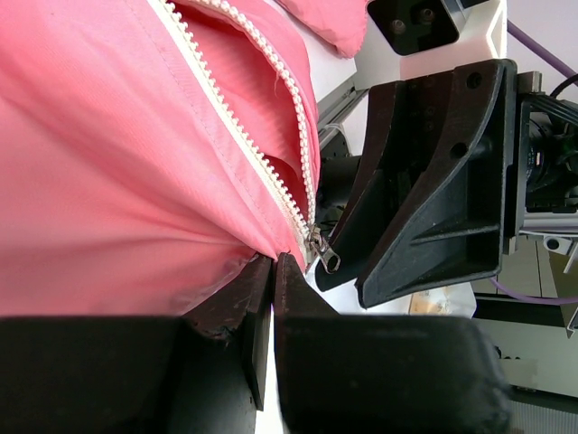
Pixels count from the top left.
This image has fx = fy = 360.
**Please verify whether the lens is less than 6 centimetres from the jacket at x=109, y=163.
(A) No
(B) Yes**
(A)

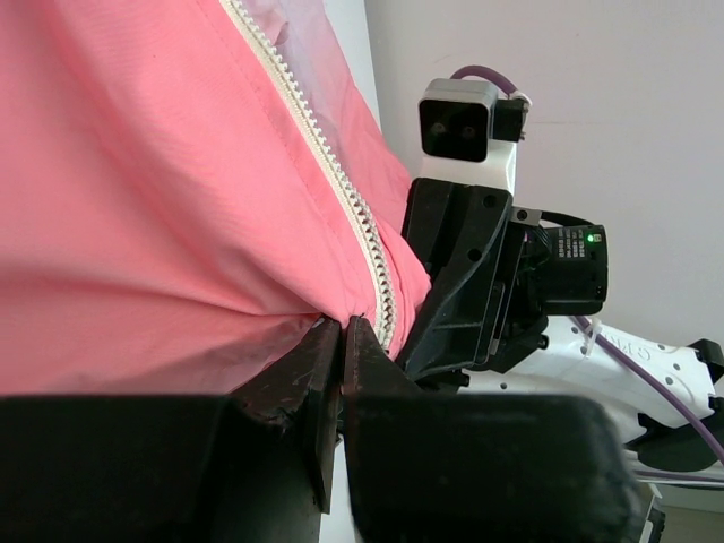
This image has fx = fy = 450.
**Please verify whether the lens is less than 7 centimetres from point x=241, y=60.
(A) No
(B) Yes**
(A)

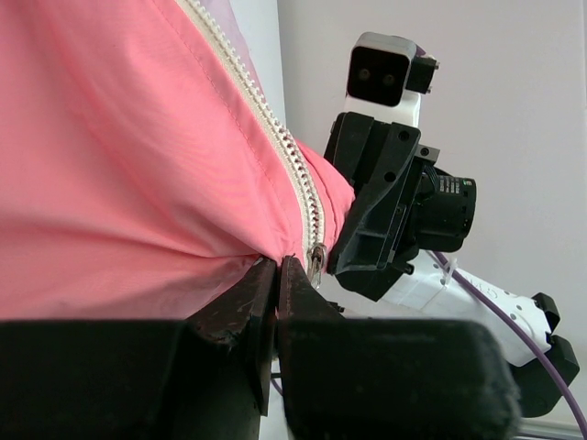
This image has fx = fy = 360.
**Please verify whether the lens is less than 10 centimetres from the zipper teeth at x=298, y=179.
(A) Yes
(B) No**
(B)

